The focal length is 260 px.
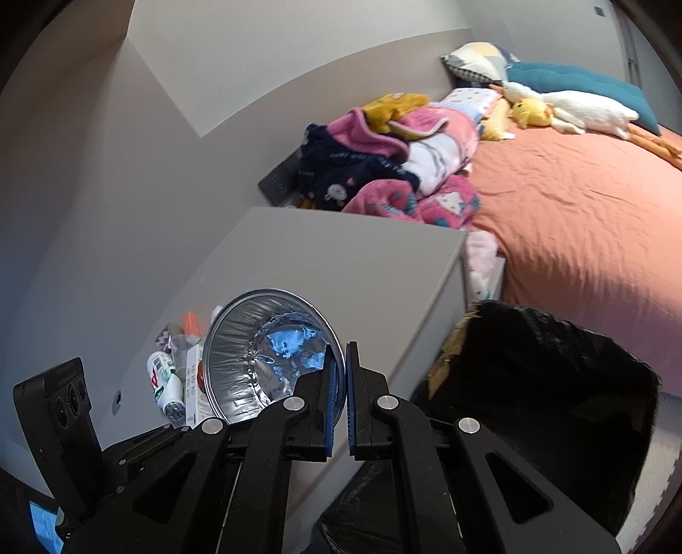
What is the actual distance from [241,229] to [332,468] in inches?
19.59

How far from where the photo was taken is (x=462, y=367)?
0.354 meters

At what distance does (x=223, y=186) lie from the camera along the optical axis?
518 mm

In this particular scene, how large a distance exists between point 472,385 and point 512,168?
73.6 centimetres

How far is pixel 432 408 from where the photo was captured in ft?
1.093

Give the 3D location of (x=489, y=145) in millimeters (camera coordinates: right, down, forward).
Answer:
(582, -554, 800)

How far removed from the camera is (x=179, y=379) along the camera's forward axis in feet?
0.999

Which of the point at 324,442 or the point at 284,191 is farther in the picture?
the point at 284,191

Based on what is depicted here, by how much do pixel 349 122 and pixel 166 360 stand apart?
56.4 centimetres

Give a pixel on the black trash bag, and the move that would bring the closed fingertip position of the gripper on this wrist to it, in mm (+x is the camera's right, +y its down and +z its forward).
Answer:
(541, 384), offset (318, 118, 176)

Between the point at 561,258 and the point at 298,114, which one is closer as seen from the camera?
the point at 561,258

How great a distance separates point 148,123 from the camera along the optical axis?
1.111 feet

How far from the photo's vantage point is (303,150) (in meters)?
0.550

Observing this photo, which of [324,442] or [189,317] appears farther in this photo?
[189,317]

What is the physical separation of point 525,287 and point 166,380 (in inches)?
31.90

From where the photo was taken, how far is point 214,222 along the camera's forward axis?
1.738 feet

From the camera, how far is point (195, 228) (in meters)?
0.500

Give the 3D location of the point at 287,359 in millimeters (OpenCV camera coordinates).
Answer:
(-30, 40, 138)
